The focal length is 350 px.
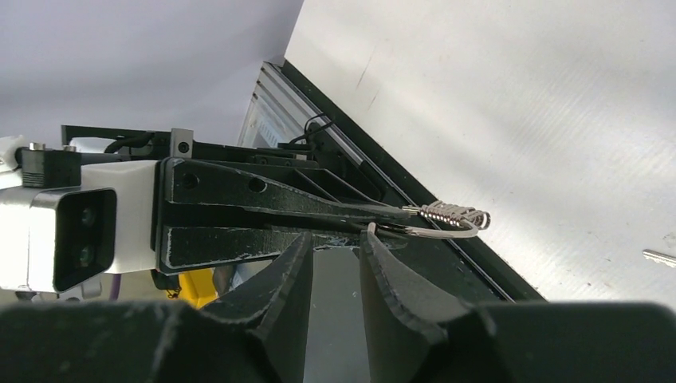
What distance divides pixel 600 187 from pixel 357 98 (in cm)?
32.7

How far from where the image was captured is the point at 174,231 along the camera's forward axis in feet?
0.555

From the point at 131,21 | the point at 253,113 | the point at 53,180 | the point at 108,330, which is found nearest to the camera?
the point at 108,330

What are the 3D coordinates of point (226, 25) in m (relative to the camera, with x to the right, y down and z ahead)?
(-0.200, -0.301, 0.610)

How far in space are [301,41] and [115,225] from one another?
527 millimetres

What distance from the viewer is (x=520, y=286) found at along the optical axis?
367mm

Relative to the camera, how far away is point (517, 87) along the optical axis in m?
0.355

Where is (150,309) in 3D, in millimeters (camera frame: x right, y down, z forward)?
(-18, 11, 33)

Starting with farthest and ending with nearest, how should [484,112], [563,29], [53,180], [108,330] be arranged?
1. [484,112]
2. [563,29]
3. [53,180]
4. [108,330]

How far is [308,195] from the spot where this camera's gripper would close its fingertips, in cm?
4.0

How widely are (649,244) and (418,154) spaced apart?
24.4 cm

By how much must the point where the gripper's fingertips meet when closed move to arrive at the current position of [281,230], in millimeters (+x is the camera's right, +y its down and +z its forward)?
(-29, 2, 33)

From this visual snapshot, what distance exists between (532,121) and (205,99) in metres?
0.590

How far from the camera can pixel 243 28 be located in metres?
0.630

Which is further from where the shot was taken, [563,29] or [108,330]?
[563,29]

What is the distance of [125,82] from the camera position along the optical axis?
1.926 ft

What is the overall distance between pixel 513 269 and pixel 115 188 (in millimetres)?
369

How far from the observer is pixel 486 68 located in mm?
377

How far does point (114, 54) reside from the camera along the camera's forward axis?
54.8 centimetres

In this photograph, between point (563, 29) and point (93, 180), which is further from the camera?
point (563, 29)

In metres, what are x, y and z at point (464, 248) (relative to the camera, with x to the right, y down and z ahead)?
(0.153, 0.066, 0.417)

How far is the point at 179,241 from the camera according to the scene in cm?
17.1

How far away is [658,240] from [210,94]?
2.310ft

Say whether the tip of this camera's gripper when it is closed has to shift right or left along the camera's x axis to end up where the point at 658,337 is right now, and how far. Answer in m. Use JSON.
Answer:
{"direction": "right", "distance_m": 0.030}

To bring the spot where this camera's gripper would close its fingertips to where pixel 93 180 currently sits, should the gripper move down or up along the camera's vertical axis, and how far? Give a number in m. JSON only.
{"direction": "up", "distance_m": 0.024}

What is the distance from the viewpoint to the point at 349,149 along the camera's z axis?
0.542 meters

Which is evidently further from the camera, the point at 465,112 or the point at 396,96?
the point at 396,96
